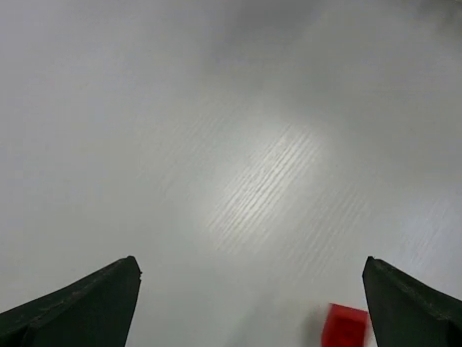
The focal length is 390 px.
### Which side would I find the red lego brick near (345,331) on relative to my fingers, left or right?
right

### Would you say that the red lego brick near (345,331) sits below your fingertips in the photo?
yes

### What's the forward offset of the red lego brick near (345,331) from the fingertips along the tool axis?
4.5 cm

